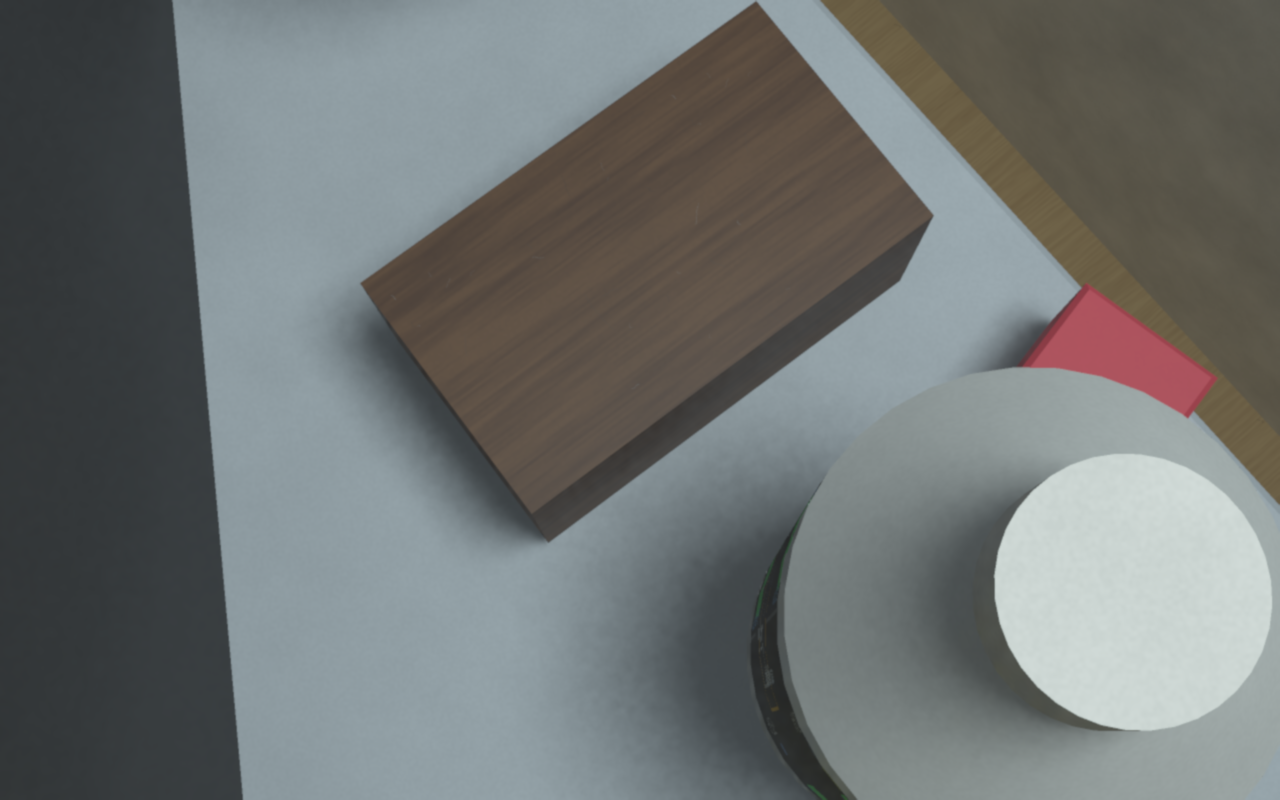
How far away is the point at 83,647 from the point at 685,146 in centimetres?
13.3

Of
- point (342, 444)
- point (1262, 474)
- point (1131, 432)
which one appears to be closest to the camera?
point (1131, 432)

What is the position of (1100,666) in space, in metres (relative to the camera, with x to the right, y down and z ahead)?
(0.050, 0.029, 0.177)

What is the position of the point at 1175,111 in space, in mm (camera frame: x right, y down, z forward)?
(309, -166, 950)

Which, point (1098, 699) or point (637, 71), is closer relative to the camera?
point (1098, 699)

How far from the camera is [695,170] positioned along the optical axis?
294 millimetres

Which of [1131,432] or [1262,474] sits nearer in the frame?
[1131,432]

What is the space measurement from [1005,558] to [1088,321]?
0.133 meters

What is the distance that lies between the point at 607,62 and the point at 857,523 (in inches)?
6.25

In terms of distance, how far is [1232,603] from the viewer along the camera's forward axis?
17.8cm

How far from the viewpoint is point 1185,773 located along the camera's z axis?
0.204 metres

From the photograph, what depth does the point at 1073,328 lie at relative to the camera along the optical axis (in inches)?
11.86

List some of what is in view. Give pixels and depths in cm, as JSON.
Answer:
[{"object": "bottle", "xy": [1024, 605], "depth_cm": 17.9}]

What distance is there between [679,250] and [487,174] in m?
0.065

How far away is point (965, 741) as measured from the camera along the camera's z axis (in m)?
0.201

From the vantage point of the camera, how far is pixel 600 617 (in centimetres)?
32.1

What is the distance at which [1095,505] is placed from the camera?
18.1 centimetres

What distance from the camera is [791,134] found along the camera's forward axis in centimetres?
29.5
